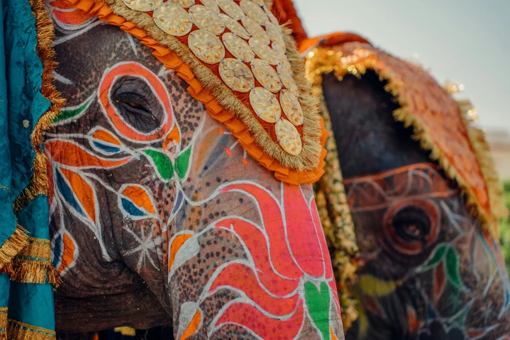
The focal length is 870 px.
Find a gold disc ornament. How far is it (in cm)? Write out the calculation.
Pixel: (206, 46)
Edges: (189, 33), (222, 59)
Apparent size = √((222 − 189)² + (59 − 33)²) = 42 px
Real size ≈ 8.0 cm
Depth = focal length × real size ÷ apparent size = 870 × 8.0 ÷ 42 = 165.7 cm
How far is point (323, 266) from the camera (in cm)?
160.2
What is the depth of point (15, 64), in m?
1.698
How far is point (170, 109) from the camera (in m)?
1.696
